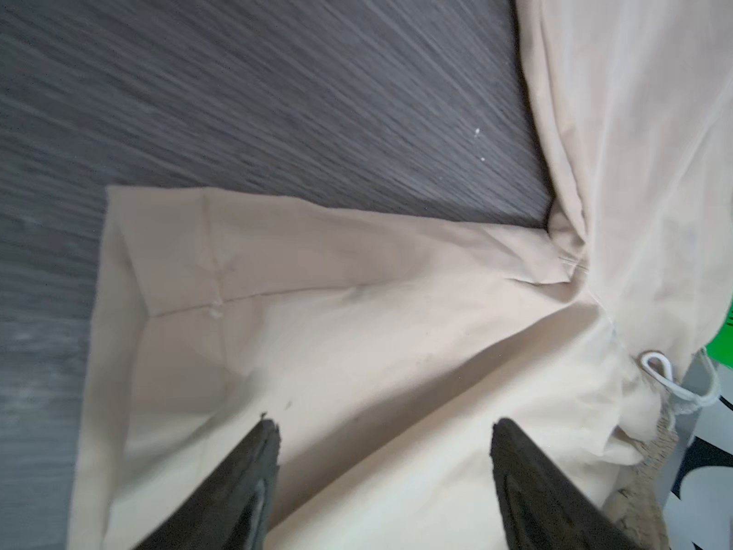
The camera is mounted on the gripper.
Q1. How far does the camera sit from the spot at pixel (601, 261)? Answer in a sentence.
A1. Seen from the camera, the spot at pixel (601, 261) lies at a depth of 19.2 cm.

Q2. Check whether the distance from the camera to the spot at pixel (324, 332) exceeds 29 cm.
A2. No

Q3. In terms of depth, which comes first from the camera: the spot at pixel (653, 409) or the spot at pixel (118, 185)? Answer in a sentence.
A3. Measured from the camera, the closer of the spot at pixel (653, 409) and the spot at pixel (118, 185) is the spot at pixel (118, 185).

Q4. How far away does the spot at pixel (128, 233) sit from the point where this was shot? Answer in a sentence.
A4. Seen from the camera, the spot at pixel (128, 233) lies at a depth of 9.1 cm.

